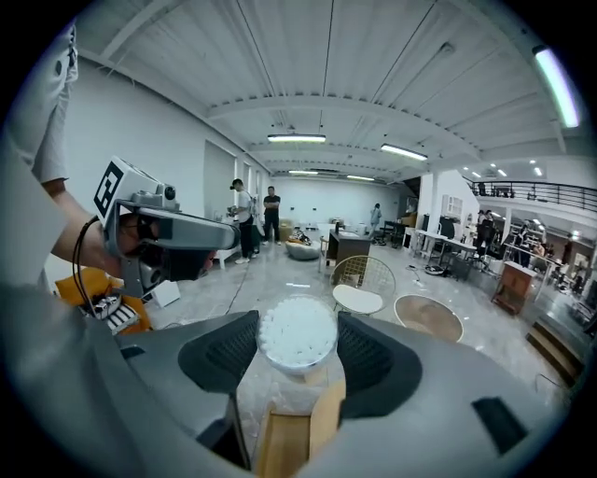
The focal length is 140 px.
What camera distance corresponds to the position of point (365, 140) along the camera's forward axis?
111.88 inches

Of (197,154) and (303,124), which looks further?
(303,124)

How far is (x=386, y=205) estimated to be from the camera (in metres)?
5.590

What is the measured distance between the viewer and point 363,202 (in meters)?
5.652

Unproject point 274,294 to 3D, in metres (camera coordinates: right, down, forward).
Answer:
(-0.295, 0.708, 1.807)

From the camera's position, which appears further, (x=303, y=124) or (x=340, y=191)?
(x=340, y=191)

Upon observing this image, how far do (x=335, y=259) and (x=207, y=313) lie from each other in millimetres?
1831

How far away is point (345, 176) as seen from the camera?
5424 millimetres

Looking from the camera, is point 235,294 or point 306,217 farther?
point 306,217

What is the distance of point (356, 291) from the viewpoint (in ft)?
3.809

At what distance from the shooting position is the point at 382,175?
4.911 meters

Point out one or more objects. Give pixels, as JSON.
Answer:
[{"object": "drawer", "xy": [279, 439]}]

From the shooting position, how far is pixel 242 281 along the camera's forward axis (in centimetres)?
205.6

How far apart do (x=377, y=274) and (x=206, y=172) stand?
3.931m

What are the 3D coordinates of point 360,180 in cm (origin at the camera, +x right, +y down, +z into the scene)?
(271.0, -259.5, 543.1)

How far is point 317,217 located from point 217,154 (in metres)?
4.400

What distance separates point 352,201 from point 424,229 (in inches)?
119.00

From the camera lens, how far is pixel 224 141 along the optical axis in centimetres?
272.8
